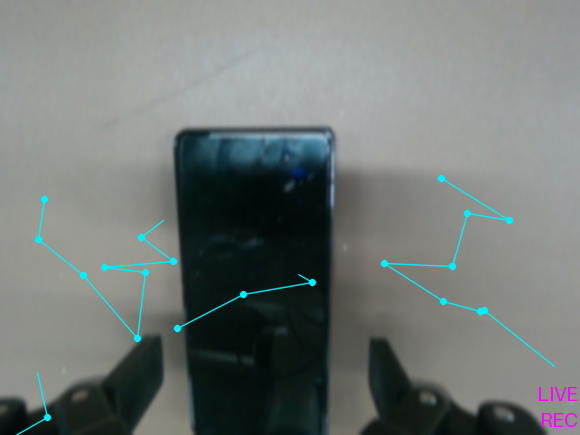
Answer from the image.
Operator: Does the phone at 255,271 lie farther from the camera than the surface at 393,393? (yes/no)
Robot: yes
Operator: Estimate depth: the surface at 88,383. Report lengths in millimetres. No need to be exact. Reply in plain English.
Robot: About 176 millimeters from the camera.
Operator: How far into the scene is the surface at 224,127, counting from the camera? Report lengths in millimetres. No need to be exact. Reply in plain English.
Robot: Its depth is about 160 millimeters.
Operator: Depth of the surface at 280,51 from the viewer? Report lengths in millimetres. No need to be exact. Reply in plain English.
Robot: Close to 153 millimeters.
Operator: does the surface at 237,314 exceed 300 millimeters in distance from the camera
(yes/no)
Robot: no
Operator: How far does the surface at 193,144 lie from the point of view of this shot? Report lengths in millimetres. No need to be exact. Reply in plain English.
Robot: Around 152 millimeters.
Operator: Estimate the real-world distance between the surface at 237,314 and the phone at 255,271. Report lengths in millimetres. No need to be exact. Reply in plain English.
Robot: Just about 24 millimeters.
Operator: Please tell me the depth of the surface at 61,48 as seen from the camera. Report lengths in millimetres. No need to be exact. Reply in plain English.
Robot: 155 millimeters or so.
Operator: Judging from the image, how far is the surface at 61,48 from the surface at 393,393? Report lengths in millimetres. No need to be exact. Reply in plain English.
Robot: I'd say 195 millimeters.
